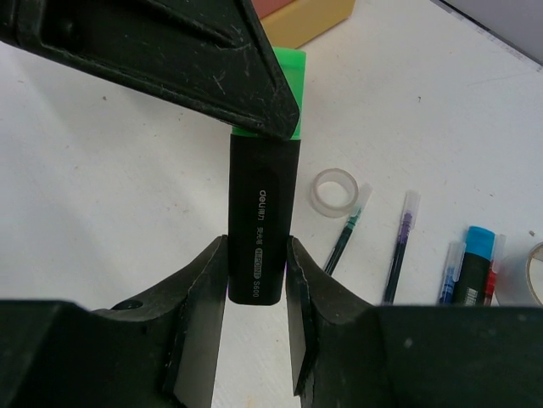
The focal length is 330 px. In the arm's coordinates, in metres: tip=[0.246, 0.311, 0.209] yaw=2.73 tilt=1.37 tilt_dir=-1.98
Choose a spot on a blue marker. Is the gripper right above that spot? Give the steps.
Blue marker: at (456, 248)
Where the gripper would land: (257, 246)
Gap right in the image ≈ 0.200 m
Gap up in the image ≈ 0.070 m
Image right, in the arm's axes = (cos(yaw), sin(yaw)) = (cos(2.73), sin(2.73)) = (-0.916, 0.400)
Image up, in the arm's axes = (-sin(yaw), cos(yaw)) = (-0.400, -0.916)
Move = gap right × image right + gap up × image up = 0.200 × (-0.916, 0.400) + 0.070 × (-0.400, -0.916) = (-0.211, 0.016) m
Goal = tip + move = (0.246, 0.311) + (-0.211, 0.016) = (0.035, 0.327) m
Distance to move = √((-0.211)² + 0.016²) = 0.212 m
Lined up (within 0.02 m)? 0.212 ≥ 0.02, so no
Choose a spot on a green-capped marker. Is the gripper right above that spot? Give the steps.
Green-capped marker: at (263, 163)
Where the gripper would land: (257, 246)
Gap right in the image ≈ 0.003 m
Gap up in the image ≈ 0.022 m
Image right, in the arm's axes = (cos(yaw), sin(yaw)) = (cos(2.73), sin(2.73)) = (-0.916, 0.400)
Image up, in the arm's axes = (-sin(yaw), cos(yaw)) = (-0.400, -0.916)
Move = gap right × image right + gap up × image up = 0.003 × (-0.916, 0.400) + 0.022 × (-0.400, -0.916) = (-0.012, -0.019) m
Goal = tip + move = (0.246, 0.311) + (-0.012, -0.019) = (0.234, 0.292) m
Distance to move = √((-0.012)² + (-0.019)²) = 0.022 m
Lined up (within 0.02 m)? 0.022 ≥ 0.02, so no
